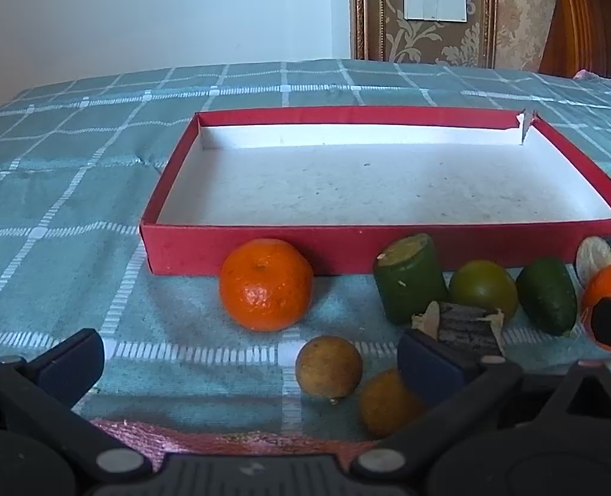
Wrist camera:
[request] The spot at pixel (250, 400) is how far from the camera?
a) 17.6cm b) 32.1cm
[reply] a)
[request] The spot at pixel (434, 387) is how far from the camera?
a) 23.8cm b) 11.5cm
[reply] b)
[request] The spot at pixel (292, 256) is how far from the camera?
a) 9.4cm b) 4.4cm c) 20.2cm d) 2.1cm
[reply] c)
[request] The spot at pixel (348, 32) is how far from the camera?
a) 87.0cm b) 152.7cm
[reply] a)
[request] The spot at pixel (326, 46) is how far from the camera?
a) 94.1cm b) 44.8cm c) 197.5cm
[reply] a)
